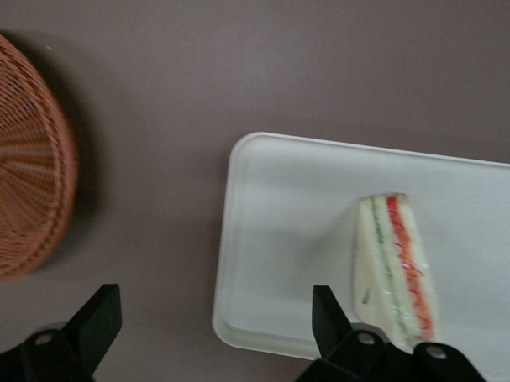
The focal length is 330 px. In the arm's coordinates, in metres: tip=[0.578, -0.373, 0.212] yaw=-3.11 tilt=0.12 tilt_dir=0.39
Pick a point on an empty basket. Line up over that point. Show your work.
Empty basket: at (14, 197)
Where the gripper would land: (251, 193)
Offset right in the image ≈ -0.279 m
Offset up in the image ≈ -0.005 m
Image right, in the arm's axes = (cos(yaw), sin(yaw)) = (cos(-3.11), sin(-3.11)) = (-1.000, -0.032)
Image up, in the arm's axes = (-sin(yaw), cos(yaw)) = (0.032, -1.000)
Move = offset right * image right + offset up * image up = -0.279 * (-1.000, -0.032) + (-0.005) * (0.032, -1.000) = (0.279, 0.014) m
New position = tip + move = (0.578, -0.373) + (0.279, 0.014) = (0.857, -0.359) m
Distance to move = sqrt(0.279^2 + 0.014^2) = 0.279 m
Already lined up (within 0.02 m)? 0.279 >= 0.02, so no
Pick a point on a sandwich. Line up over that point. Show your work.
Sandwich: at (396, 269)
Where the gripper would land: (251, 193)
Offset right in the image ≈ 0.139 m
Offset up in the image ≈ -0.055 m
Image right, in the arm's axes = (cos(yaw), sin(yaw)) = (cos(-3.11), sin(-3.11)) = (-1.000, -0.032)
Image up, in the arm's axes = (-sin(yaw), cos(yaw)) = (0.032, -1.000)
Move = offset right * image right + offset up * image up = 0.139 * (-1.000, -0.032) + (-0.055) * (0.032, -1.000) = (-0.141, 0.051) m
New position = tip + move = (0.578, -0.373) + (-0.141, 0.051) = (0.437, -0.322) m
Distance to move = sqrt((-0.141)^2 + 0.051^2) = 0.150 m
Already lined up (within 0.02 m)? 0.150 >= 0.02, so no
